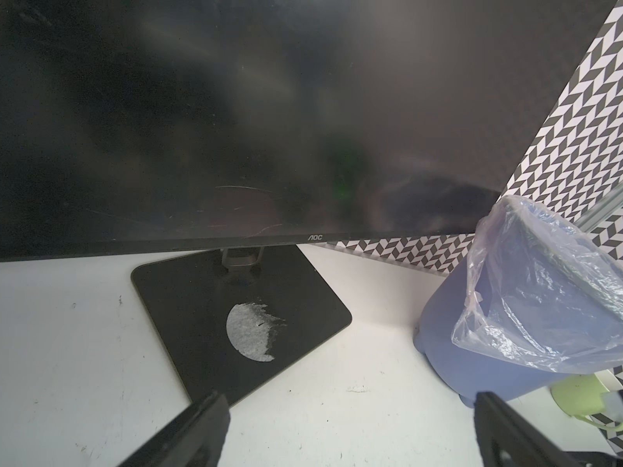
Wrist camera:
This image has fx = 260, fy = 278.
> How far does the camera sit from pixel column 153, row 176?
6.1 in
> From where this photo was taken, how far away is pixel column 245, row 92?
6.1 in
> Pixel column 78, row 26 — depth?
4.4 in
> What's the camera depth reading for pixel column 176, row 181?
6.3 in
> What's the range from the camera to pixel column 251, row 134?
6.6 in
> Work out how far pixel column 239, row 44 is from the camera's viewpoint.
5.6 in
> What's the camera's distance to pixel column 396, row 59?
7.5 in
> Report the point-to-point distance between pixel column 245, row 92 and pixel column 251, row 134.
0.9 in
